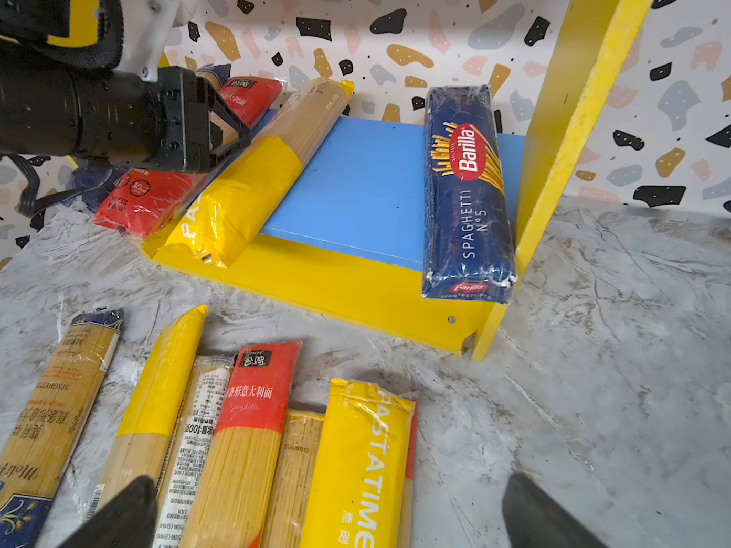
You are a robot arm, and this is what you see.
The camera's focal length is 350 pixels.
Which would survive longer if the image were gradually cropped from the left: the dark blue Barilla pack at (x=469, y=267) or the red-ended pack at (x=151, y=197)? Answer: the dark blue Barilla pack
If a cloth were dragged sideways across the view toward the right, which would be the final one it met, the red-ended pack at (x=151, y=197) or the dark blue Barilla pack at (x=469, y=267)? Answer: the dark blue Barilla pack
